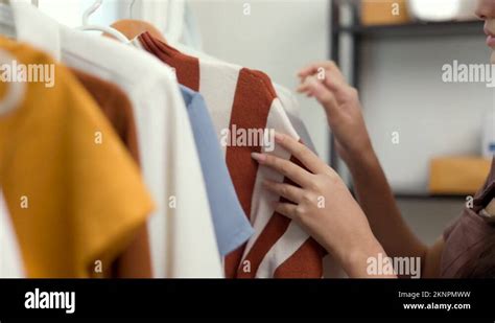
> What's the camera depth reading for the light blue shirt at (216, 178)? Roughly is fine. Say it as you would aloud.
Four feet
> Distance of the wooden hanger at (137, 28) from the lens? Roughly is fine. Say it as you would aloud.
Five feet
